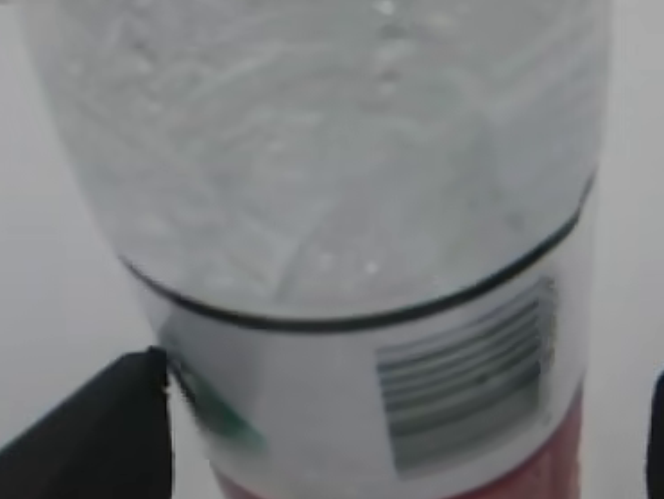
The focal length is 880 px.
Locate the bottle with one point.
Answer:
(355, 287)

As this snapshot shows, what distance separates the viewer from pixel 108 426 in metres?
0.098

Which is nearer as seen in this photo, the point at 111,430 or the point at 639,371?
the point at 111,430

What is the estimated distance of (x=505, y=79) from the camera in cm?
32.5

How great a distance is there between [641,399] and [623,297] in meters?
0.035

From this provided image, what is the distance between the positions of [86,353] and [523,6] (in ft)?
0.750

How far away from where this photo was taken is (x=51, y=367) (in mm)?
255

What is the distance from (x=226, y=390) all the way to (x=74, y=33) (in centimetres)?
33.9

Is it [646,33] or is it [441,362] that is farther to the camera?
[646,33]

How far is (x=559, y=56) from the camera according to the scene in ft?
1.098

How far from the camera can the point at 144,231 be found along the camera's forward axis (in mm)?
279

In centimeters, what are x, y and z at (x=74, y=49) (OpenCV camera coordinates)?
(-11.2, -8.8, 39.5)

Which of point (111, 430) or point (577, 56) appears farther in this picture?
point (577, 56)

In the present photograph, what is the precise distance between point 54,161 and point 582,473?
0.220 m

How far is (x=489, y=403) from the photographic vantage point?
0.103m

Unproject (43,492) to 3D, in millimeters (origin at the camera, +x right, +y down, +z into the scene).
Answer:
(-26, 22, 85)

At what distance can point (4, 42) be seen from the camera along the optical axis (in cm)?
40.9

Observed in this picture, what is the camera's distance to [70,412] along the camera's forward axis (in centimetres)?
10.0
